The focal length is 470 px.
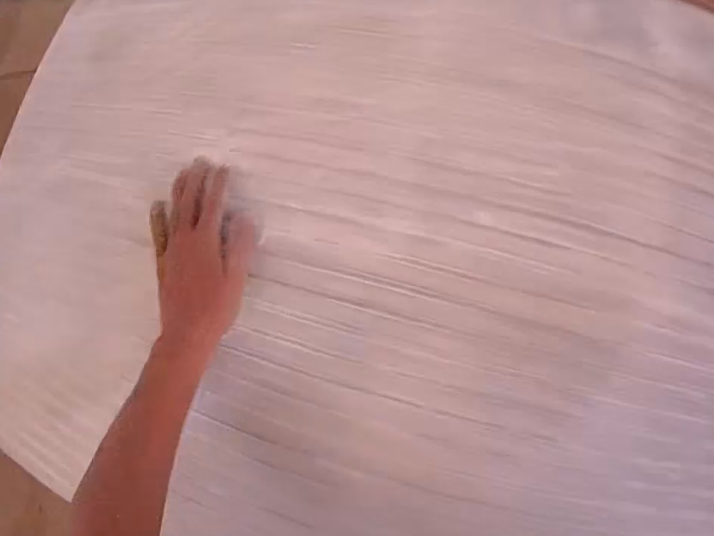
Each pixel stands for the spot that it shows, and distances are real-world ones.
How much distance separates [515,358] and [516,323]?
28mm

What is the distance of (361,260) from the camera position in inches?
15.58

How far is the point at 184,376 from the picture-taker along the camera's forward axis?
14.50 inches

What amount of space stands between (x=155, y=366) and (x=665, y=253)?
448 mm

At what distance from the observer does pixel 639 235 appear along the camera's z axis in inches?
13.74

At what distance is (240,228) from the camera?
1.378 ft

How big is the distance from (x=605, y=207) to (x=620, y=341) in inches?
4.56

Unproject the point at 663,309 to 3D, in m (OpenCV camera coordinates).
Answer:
(0.259, 0.033, 0.335)

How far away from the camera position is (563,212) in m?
0.37

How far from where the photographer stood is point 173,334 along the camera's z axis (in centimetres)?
38.4

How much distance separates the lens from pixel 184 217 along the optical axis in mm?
412

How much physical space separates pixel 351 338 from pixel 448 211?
0.440 ft

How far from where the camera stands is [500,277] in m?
0.37

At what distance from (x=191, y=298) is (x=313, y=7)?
1.047 ft

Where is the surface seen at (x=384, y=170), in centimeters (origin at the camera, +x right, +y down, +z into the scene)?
(2.3, -8.5, 40.4)

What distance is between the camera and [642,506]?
1.020ft

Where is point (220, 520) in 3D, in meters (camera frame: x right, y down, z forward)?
(-0.137, 0.238, 0.388)

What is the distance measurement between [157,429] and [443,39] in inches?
16.66
